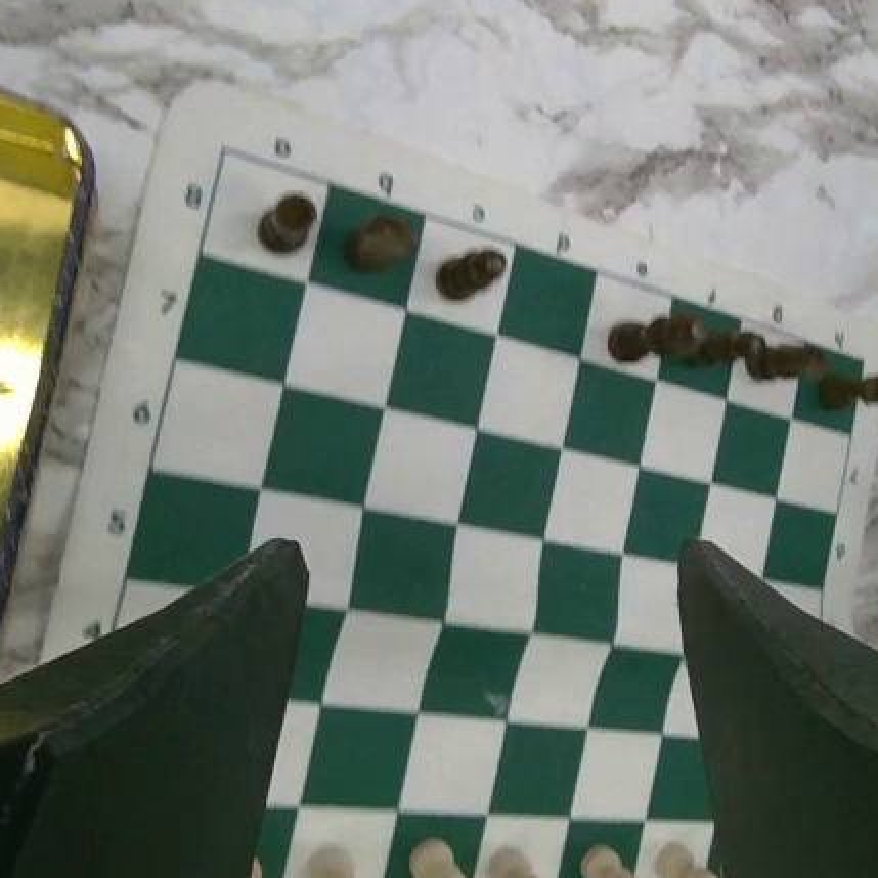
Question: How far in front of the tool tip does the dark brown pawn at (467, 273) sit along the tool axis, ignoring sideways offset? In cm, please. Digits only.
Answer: 16.3

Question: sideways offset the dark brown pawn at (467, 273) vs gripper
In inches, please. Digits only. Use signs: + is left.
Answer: 0.6

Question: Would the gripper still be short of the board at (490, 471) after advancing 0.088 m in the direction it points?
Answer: Yes

